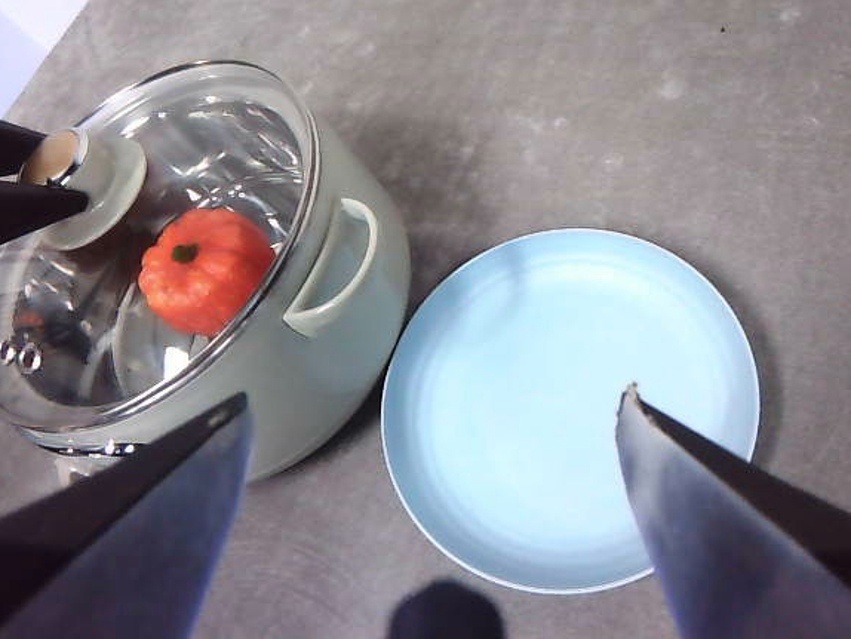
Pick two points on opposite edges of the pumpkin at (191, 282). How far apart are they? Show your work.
Actual size ~ 7.9 cm
Edges: (160, 318), (247, 218)
Size in pixels = sqrt((247 - 160)**2 + (318 - 218)**2) = 133 px
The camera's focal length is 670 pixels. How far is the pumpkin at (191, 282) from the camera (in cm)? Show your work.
Depth = focal length * actual size / size in pixels = 670 * 7.9 / 133 = 39.8 cm
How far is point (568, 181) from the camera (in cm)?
44.4
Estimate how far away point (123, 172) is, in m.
0.342
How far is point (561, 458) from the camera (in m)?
0.359
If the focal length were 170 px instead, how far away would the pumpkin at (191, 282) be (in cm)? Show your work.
Depth = focal length * actual size / size in pixels = 170 * 7.9 / 133 = 10.1 cm
